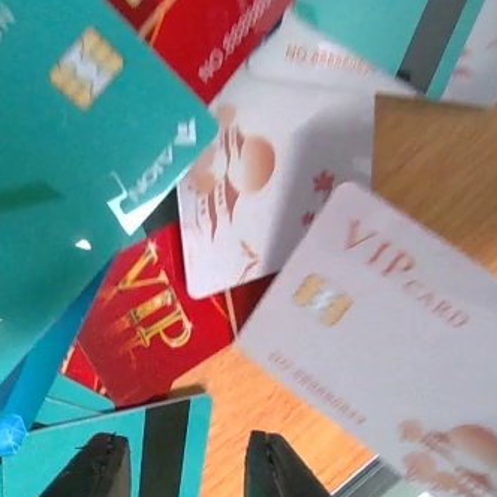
Query: To swap the white card at [443, 367] and the teal card at [0, 133], which way should someone at the camera slide the teal card at [0, 133], right or left?
Result: right
Query: Relative to the gripper in the camera image, which side does the white card at [443, 367] occupy, right or left?
Result: right
Query: If this photo were cut into a left photo and a right photo, which one, left or right, would the teal card at [0, 133] mostly be missing from?
Result: right
